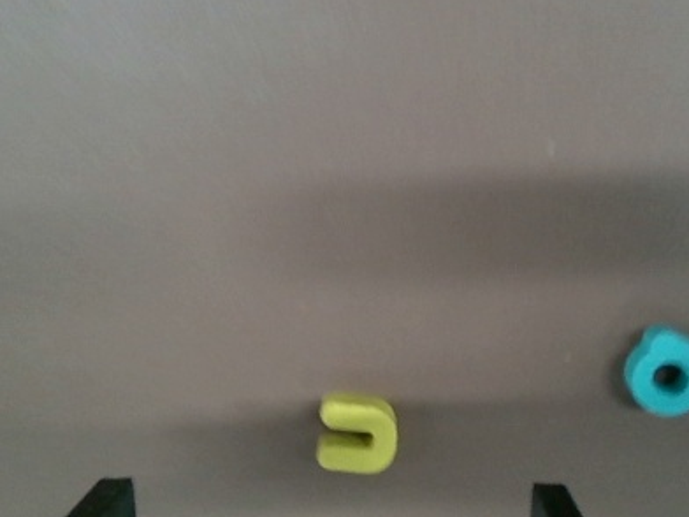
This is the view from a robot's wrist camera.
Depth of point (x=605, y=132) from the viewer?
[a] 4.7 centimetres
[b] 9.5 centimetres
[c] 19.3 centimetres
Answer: [c]
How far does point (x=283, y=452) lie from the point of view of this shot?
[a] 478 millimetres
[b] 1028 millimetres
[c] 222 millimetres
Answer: [c]
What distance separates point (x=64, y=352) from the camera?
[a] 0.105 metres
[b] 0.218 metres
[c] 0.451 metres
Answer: [b]
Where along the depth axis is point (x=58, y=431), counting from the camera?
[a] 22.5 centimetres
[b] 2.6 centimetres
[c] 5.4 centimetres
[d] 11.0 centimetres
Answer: [a]
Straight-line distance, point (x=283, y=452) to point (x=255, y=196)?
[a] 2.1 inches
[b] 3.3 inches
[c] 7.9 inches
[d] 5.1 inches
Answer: [b]
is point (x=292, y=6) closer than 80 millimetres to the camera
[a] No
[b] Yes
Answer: [a]
